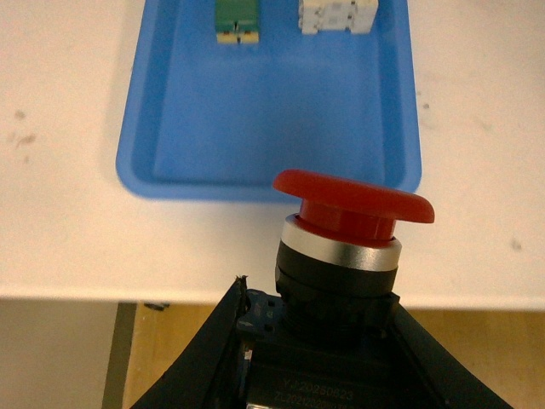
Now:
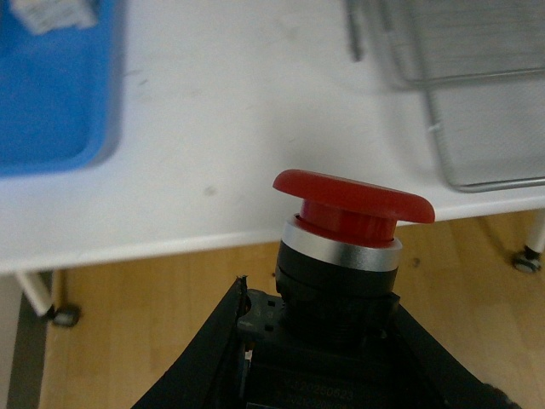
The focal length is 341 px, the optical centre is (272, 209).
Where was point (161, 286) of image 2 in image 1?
hidden
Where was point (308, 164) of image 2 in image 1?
hidden
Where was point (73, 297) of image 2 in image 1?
hidden
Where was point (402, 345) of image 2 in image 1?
on the gripper
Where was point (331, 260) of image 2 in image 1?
moved
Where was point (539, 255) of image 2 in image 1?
out of view
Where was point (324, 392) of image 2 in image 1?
on the gripper
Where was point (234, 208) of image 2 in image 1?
hidden
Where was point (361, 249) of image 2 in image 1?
on the gripper
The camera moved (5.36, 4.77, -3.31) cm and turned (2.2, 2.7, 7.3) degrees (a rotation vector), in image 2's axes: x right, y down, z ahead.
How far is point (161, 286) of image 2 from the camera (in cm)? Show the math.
Same point in image 1: hidden, so can't triangulate
Depth ≈ 112.0 cm
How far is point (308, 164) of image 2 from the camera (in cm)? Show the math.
Same point in image 1: hidden, so can't triangulate
Depth ≈ 35.0 cm
